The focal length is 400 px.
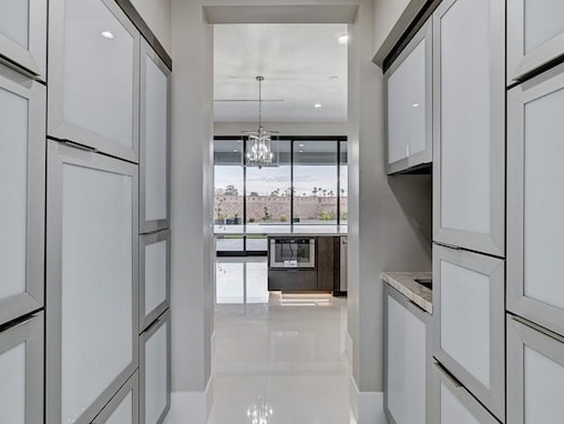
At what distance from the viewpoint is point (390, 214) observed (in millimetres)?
2529

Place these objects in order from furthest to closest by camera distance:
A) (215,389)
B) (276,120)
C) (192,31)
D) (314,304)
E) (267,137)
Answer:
(276,120) > (267,137) > (314,304) > (215,389) > (192,31)

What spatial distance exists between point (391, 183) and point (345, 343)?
1.87 m

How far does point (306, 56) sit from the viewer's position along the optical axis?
451 centimetres

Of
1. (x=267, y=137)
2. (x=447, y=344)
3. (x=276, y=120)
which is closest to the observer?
(x=447, y=344)

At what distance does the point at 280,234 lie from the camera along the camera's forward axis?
5.91m

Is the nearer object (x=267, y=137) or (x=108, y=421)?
(x=108, y=421)

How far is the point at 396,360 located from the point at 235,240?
25.5 ft

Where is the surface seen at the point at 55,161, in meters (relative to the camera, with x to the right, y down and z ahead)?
(-0.65, -0.14, 1.14)

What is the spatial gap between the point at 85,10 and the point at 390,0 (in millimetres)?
1525

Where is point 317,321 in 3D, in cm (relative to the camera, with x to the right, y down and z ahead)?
(41, 126, 467)

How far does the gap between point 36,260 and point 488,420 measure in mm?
1396

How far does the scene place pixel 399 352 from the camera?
2208 mm

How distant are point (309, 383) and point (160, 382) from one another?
4.21 feet

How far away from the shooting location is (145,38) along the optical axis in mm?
1977

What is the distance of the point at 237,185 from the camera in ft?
30.8

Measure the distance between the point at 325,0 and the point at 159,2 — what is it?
1.00 metres

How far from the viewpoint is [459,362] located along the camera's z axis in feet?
4.89

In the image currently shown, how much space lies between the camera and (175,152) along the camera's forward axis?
2.47 meters

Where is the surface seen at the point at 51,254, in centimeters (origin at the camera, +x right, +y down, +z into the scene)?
(-65, 12, 113)

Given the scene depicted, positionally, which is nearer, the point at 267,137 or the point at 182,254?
the point at 182,254

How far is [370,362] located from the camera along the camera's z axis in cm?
252

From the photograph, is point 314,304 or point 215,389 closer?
point 215,389
